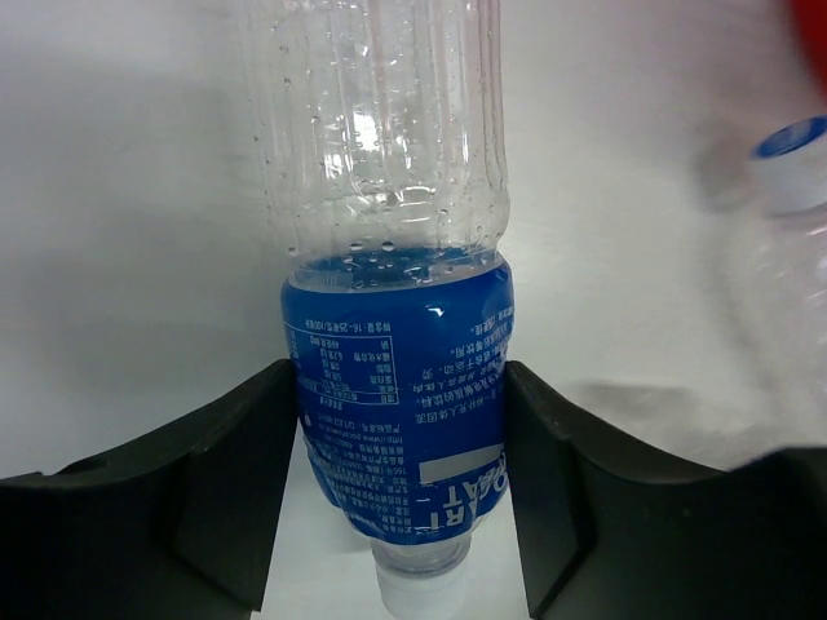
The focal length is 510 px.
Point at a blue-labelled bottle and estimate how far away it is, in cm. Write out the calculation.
Location: (383, 280)
Edges: (283, 312), (512, 300)
Apparent size = √((512 - 283)² + (312 - 300)²) = 229 px
Actual size ≈ 5.5 cm
Depth = focal length × actual size / apparent size = 510 × 5.5 / 229 = 12.2 cm
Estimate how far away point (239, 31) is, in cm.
13.7
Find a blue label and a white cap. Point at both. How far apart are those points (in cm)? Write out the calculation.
Blue label: pixel (401, 367), depth ≈ 11.2 cm
White cap: pixel (791, 160), depth ≈ 16.2 cm
Difference in the image plane ≈ 14.0 cm
Depth difference = 16.2 - 11.2 = 5.0 cm
Total distance = √(difference in the image plane² + depth difference²) = √(14.0² + 5.0²) = 14.9 cm
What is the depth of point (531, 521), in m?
0.106
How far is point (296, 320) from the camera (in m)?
0.119
